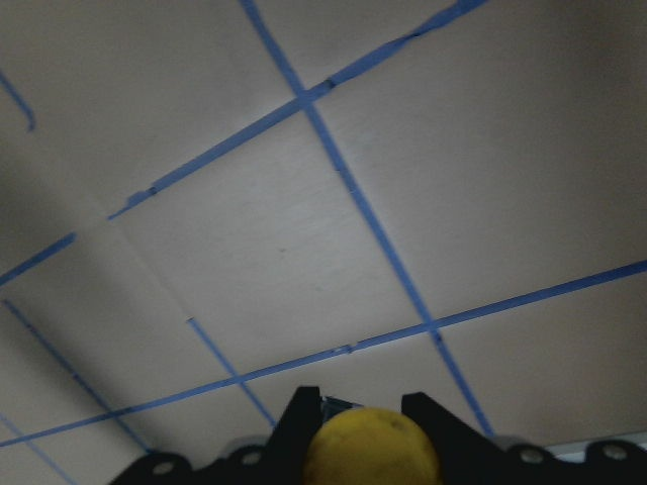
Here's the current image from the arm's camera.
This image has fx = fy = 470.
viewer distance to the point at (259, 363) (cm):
54
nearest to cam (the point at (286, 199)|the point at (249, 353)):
point at (286, 199)
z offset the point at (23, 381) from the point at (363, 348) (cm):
20
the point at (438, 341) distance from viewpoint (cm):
46
